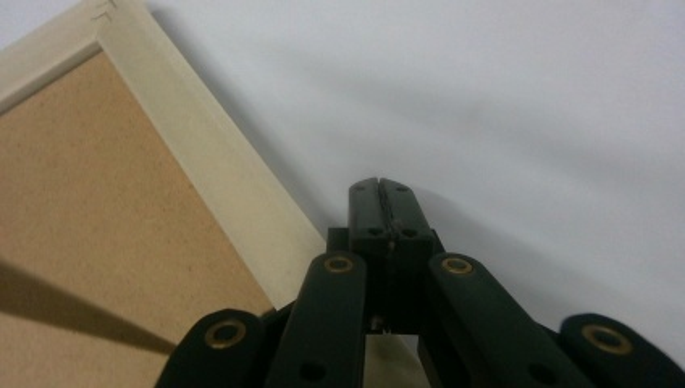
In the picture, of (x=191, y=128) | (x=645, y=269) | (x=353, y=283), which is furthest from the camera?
(x=191, y=128)

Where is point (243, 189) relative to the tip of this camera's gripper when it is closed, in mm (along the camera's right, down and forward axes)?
(-42, -8, 7)

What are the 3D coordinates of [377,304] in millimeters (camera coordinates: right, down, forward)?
(8, 25, 79)

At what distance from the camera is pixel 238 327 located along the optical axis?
59 mm

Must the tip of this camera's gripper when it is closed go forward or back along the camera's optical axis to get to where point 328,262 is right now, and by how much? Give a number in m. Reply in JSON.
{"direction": "back", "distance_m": 0.039}

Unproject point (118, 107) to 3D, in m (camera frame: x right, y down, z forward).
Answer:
(-0.092, -0.036, 0.144)

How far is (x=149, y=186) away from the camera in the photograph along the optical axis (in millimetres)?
128

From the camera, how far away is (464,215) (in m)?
0.12

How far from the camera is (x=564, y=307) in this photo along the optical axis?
10.9cm

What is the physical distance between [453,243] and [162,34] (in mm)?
153

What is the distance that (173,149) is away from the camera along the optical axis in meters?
0.13

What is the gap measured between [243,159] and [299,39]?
6.3 cm

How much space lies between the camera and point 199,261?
113 millimetres

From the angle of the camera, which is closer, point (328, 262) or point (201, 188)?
point (328, 262)

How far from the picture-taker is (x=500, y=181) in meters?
0.12

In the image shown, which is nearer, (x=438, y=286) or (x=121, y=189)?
(x=438, y=286)

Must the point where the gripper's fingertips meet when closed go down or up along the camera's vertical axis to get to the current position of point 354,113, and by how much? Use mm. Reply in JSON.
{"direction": "up", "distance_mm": 38}

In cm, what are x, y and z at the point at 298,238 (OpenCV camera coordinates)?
(-1.3, 1.4, 10.7)

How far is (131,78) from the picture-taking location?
0.488ft

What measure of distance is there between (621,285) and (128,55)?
20.7cm

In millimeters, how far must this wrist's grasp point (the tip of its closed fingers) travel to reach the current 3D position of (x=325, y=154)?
33

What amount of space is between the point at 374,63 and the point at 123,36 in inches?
4.54

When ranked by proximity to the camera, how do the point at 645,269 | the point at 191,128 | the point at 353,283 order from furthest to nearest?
the point at 191,128
the point at 645,269
the point at 353,283

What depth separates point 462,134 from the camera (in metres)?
0.13

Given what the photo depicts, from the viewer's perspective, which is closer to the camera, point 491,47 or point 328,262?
point 328,262

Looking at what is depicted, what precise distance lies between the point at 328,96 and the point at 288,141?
0.081ft

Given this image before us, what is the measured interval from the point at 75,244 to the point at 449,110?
14.5 cm
